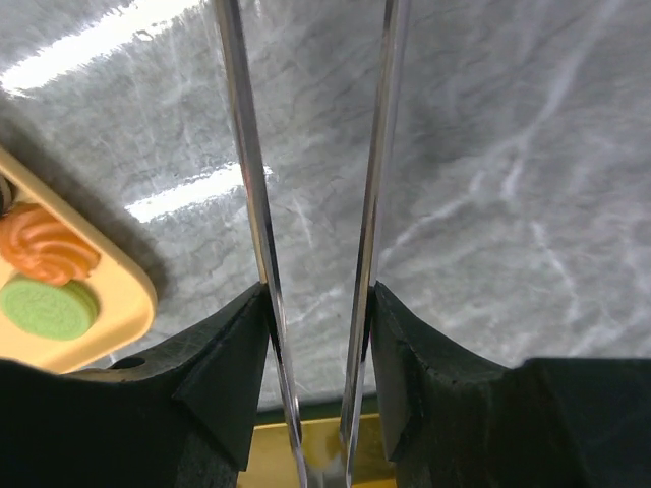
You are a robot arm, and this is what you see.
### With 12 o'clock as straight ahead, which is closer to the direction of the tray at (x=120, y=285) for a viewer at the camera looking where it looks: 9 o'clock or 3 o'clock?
9 o'clock

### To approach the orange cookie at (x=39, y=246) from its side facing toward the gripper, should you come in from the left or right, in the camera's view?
right

